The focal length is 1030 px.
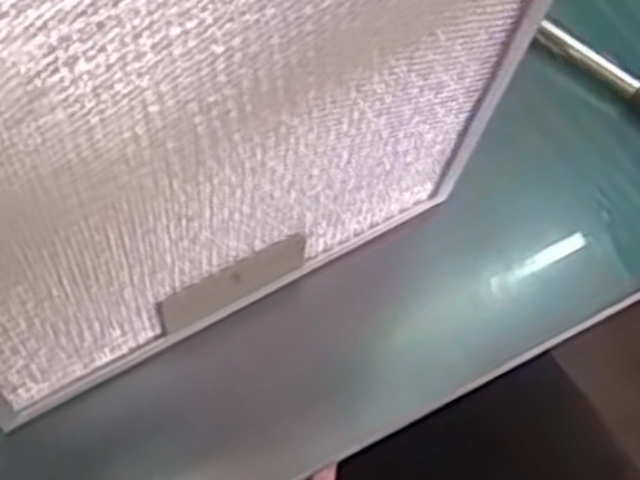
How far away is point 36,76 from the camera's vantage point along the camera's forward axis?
0.990ft

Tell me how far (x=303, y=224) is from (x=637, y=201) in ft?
0.795

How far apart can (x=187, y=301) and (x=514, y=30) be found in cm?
21.4

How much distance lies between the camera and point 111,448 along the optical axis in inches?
29.57

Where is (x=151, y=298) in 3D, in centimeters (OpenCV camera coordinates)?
(-8.4, 2.9, 51.3)

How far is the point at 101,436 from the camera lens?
75.1cm

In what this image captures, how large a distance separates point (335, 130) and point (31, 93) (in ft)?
0.604

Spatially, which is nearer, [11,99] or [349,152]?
[11,99]

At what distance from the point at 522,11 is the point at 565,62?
23.8 centimetres

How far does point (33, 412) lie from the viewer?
0.538m

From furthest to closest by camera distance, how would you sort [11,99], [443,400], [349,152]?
[443,400], [349,152], [11,99]

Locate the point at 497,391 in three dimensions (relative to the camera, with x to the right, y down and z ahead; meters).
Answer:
(0.144, 0.123, 0.845)

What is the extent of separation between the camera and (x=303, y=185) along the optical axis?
50.2cm

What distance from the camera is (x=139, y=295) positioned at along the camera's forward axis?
505 mm

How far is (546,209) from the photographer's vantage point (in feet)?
2.233

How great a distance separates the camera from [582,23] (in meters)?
1.044

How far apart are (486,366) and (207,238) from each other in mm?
293

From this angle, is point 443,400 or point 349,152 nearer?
point 349,152

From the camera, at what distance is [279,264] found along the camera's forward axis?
1.794 feet

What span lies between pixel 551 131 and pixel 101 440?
386 mm

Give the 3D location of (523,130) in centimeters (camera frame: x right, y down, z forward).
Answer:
(13.1, -7.1, 66.9)

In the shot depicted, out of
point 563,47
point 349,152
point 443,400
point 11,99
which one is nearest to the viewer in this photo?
point 11,99
